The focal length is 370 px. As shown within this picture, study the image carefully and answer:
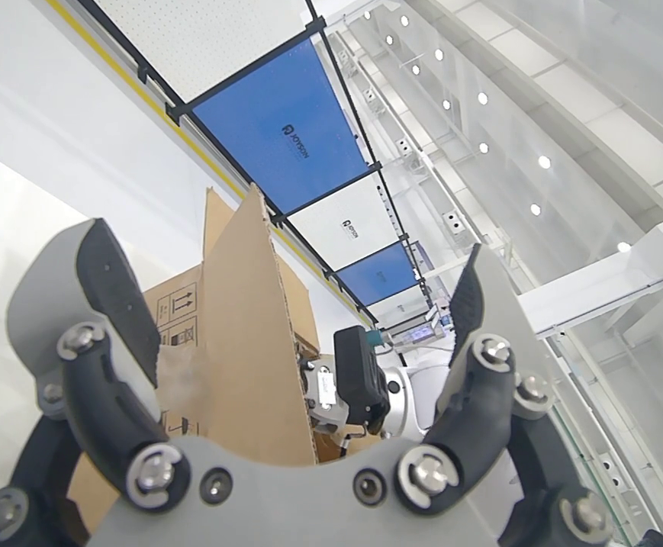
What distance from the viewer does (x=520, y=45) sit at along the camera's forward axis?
6876mm

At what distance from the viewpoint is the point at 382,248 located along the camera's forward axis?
444.5 centimetres

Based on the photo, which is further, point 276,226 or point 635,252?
point 635,252

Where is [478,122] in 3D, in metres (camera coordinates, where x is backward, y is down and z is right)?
(-8.558, -3.552, 3.472)

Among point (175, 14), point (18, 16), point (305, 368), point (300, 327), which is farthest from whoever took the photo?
point (175, 14)

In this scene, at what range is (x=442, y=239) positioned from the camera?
863.4 cm

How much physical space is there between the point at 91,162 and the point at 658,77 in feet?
25.26

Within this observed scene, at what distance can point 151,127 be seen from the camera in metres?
1.92

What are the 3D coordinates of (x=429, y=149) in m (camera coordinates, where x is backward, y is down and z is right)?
(-9.087, -3.103, 2.444)

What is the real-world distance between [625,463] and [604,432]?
684mm

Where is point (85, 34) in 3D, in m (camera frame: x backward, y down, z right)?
(-1.592, -1.228, -1.270)

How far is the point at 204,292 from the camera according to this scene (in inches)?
12.25

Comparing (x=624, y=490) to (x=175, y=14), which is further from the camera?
(x=624, y=490)

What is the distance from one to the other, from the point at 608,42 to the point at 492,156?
3.32 metres

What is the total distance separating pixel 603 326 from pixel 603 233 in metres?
2.20

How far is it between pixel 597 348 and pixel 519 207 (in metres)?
3.39

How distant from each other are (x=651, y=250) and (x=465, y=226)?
3.31 meters

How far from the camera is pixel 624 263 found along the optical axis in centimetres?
647.6

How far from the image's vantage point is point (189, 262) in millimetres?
1764

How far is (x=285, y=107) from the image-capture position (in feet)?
8.12

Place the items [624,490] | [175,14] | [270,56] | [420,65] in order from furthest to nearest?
[420,65] → [624,490] → [270,56] → [175,14]

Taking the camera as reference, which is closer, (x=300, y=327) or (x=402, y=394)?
(x=402, y=394)

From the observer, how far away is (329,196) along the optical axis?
3.42m
